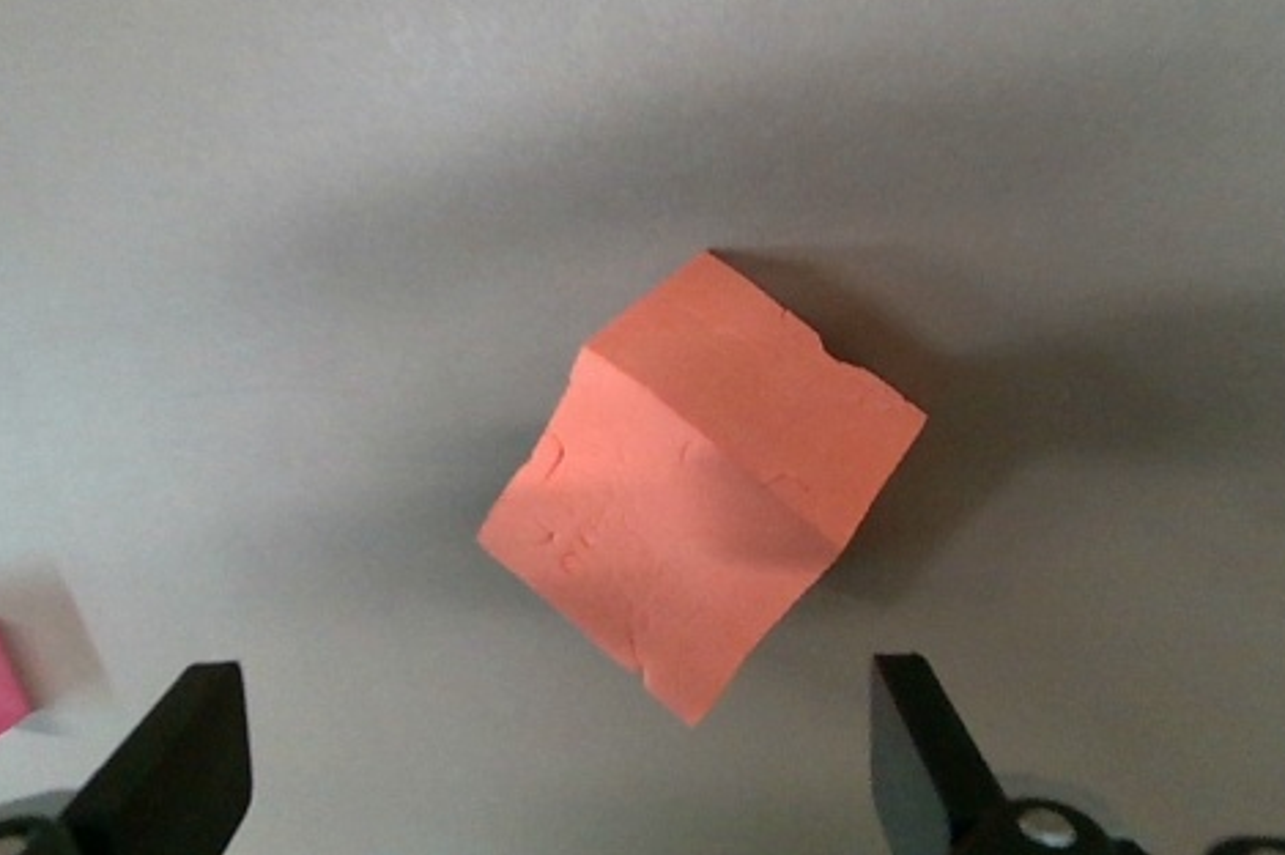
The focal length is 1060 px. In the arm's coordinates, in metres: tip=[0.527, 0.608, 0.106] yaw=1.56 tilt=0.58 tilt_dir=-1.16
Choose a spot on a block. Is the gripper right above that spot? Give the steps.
Block: at (713, 459)
Spot straight below the gripper: (672, 560)
Error right in the image ≈ 0.007 m
Error up in the image ≈ 0.022 m
Image right, in the arm's axes = (cos(yaw), sin(yaw)) = (cos(1.56), sin(1.56)) = (0.011, 1.000)
Image up, in the arm's axes = (-sin(yaw), cos(yaw)) = (-1.000, 0.011)
Move = error right × image right + error up × image up = 0.007 × (0.011, 1.000) + 0.022 × (-1.000, 0.011) = (-0.022, 0.007) m
New position = tip + move = (0.527, 0.608) + (-0.022, 0.007) = (0.505, 0.615) m
Length of the move = √((-0.022)² + 0.007²) = 0.023 m
Lined up (within 0.02 m)? 0.023 ≥ 0.02, so no
